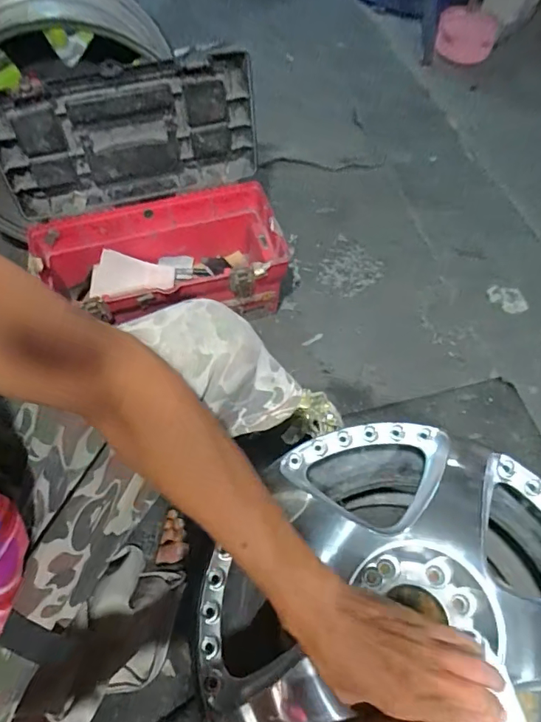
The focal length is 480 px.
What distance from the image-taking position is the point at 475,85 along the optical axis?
1.411 m

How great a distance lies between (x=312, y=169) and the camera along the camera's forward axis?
119.9cm

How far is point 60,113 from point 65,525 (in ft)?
2.250

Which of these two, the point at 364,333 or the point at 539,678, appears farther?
the point at 364,333

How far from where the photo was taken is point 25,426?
42.3 cm

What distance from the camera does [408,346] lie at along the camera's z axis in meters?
0.925

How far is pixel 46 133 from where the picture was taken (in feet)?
2.595

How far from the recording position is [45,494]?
391 millimetres

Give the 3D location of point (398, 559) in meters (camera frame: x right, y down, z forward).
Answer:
(0.139, 0.216, 0.523)

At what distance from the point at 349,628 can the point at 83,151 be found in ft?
2.678

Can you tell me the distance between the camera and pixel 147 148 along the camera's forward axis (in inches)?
33.65

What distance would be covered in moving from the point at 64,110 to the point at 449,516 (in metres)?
0.812

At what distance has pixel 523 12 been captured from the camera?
146.4 centimetres

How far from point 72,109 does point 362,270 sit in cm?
60.4

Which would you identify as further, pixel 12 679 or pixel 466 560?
pixel 466 560

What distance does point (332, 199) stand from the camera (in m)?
1.145

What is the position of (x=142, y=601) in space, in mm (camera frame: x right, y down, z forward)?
(-170, 318, 622)

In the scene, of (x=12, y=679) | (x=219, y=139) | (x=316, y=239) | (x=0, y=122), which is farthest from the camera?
(x=316, y=239)

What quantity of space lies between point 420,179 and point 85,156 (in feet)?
2.459

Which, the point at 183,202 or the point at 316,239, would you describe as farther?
the point at 316,239

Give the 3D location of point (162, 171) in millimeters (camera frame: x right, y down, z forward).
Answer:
(-198, -343, 888)

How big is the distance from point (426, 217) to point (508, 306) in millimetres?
266

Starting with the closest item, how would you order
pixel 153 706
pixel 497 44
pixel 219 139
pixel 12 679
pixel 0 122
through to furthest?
1. pixel 12 679
2. pixel 153 706
3. pixel 0 122
4. pixel 219 139
5. pixel 497 44
